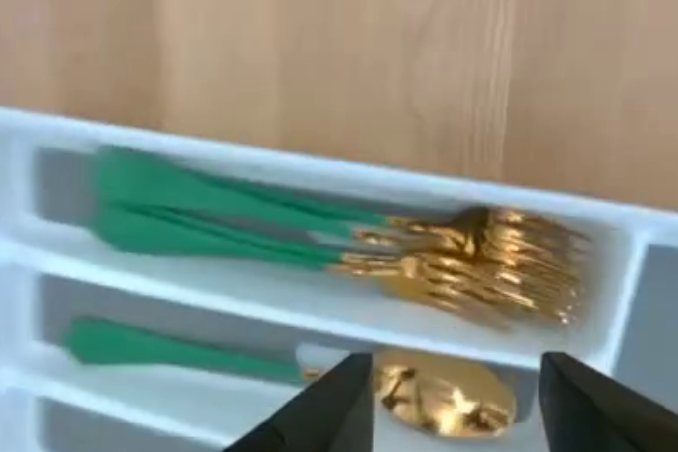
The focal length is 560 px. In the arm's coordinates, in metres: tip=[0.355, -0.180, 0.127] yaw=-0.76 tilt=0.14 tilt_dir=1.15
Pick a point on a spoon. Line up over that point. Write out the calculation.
Spoon: at (436, 396)
Spot straight below the gripper: (445, 266)
Error right in the image ≈ -0.003 m
Error up in the image ≈ -0.054 m
Image right, in the arm's axes = (cos(yaw), sin(yaw)) = (cos(-0.76), sin(-0.76)) = (0.725, -0.689)
Image up, in the arm's axes = (-sin(yaw), cos(yaw)) = (0.689, 0.725)
Move = error right × image right + error up × image up = -0.003 × (0.725, -0.689) + (-0.054) × (0.689, 0.725) = (-0.039, -0.037) m
Target = tip + move = (0.355, -0.180) + (-0.039, -0.037) = (0.316, -0.217) m
Distance to move = √((-0.039)² + (-0.037)²) = 0.054 m
Lined up already (within 0.02 m)? 0.054 ≥ 0.02, so no
